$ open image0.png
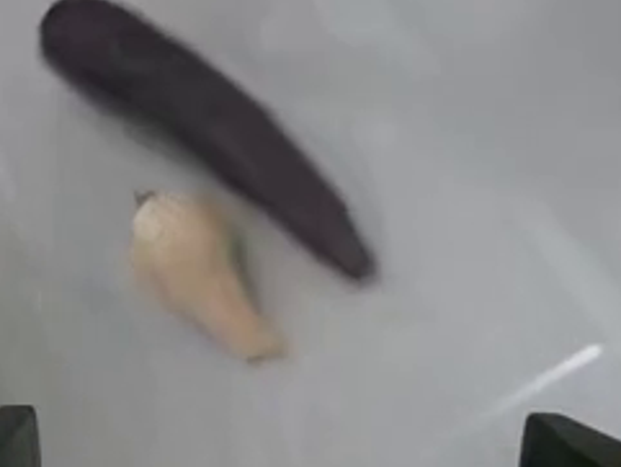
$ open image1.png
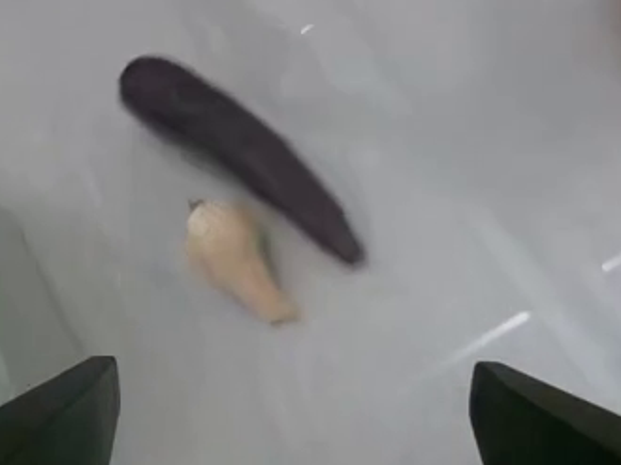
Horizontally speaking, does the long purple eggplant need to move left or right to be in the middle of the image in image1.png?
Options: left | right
right
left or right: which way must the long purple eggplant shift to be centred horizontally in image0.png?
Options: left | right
right
